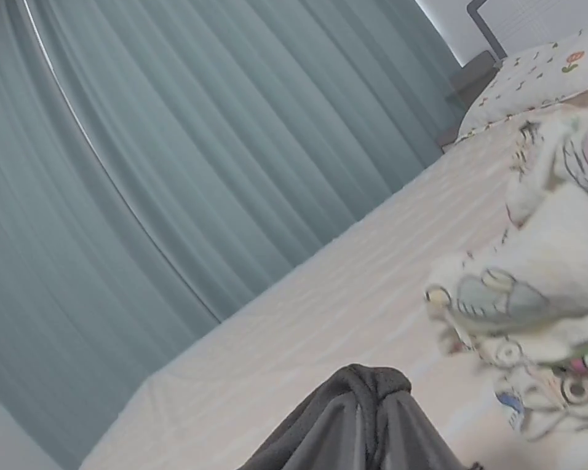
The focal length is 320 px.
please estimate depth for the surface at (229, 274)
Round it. About 1.5 m.
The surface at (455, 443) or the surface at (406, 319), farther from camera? The surface at (406, 319).
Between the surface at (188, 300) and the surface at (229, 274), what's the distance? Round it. About 0.2 m.
